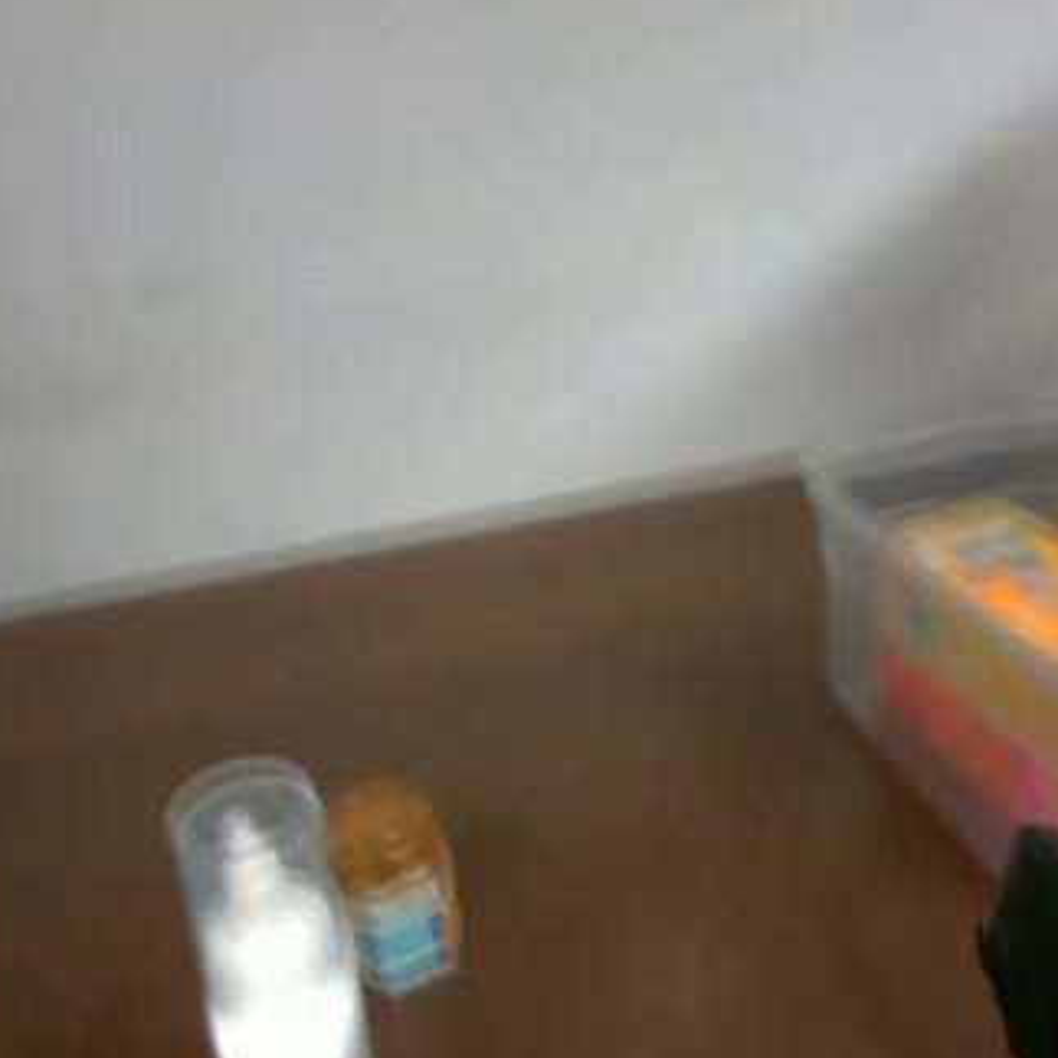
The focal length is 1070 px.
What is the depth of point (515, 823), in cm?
40.8
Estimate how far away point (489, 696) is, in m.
0.491
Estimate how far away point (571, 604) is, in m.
0.560
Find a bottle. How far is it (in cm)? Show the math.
Pixel: (247, 810)
Edge pixels: (196, 952), (344, 922)
Size in pixels = √((344 − 196)² + (952 − 922)²) = 151 px
Actual size ≈ 2.8 cm
Depth = focal length × actual size ÷ size in pixels = 1070 × 2.8 ÷ 151 = 19.8 cm
